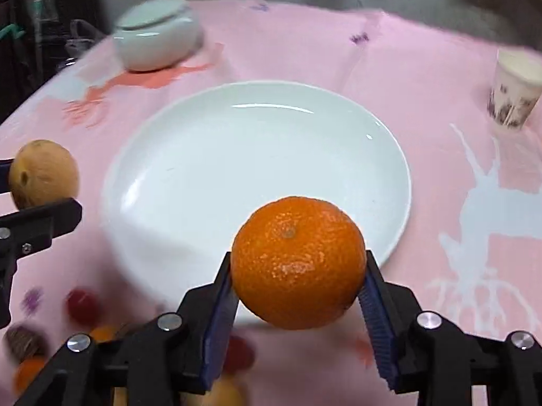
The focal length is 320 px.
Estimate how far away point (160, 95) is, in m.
0.375
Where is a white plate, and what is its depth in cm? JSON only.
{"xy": [230, 149], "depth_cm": 31.0}
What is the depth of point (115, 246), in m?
0.204
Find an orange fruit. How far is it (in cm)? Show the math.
Location: (298, 253)
Edge pixels: (230, 263), (365, 263)
Apparent size = 365 − 230 = 135 px
True size ≈ 4.3 cm
Depth = focal length × true size / apparent size = 320 × 4.3 / 135 = 10.2 cm
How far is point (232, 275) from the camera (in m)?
0.102
